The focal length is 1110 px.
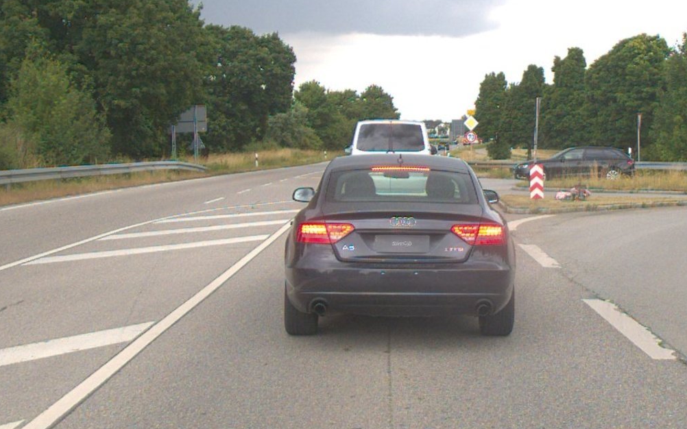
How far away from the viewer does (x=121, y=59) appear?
50698mm

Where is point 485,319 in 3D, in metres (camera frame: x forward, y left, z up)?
(8.16, -1.04, -0.74)

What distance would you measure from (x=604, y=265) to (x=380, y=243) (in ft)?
22.5

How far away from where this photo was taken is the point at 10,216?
22.9m

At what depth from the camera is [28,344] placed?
339 inches

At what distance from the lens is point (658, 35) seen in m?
77.2

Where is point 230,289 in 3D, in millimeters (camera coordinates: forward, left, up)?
(11678, 1163, -737)

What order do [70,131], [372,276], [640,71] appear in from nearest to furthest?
[372,276] < [70,131] < [640,71]

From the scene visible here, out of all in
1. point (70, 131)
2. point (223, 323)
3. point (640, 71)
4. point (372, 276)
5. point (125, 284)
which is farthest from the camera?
point (640, 71)

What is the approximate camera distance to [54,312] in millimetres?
10159

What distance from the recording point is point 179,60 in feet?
168

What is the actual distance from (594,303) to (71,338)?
4827 millimetres

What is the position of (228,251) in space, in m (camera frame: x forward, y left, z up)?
(15.61, 1.58, -0.49)

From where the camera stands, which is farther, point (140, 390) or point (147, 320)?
point (147, 320)

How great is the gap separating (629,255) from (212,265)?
5.72 m

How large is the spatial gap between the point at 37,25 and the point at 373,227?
144 ft

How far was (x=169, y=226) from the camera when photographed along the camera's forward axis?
2028cm

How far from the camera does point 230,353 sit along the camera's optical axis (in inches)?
321

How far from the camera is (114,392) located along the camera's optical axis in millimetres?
6962

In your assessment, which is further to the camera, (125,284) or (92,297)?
(125,284)

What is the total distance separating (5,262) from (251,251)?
324 centimetres

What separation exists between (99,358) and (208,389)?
1.20m

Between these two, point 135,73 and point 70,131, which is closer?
point 70,131
